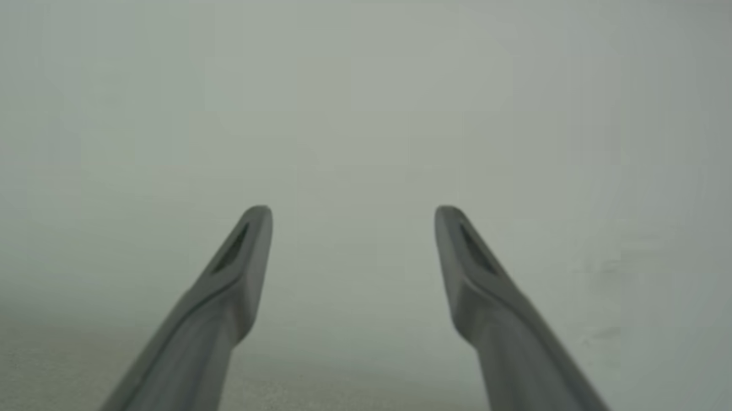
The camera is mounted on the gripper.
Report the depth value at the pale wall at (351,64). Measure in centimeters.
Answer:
54.4
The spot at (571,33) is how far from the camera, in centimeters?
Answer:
51.4
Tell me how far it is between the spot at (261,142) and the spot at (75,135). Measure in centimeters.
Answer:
29.4
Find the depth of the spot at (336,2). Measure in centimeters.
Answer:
53.1
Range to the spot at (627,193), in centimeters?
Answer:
54.7
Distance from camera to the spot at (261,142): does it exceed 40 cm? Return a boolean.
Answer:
true
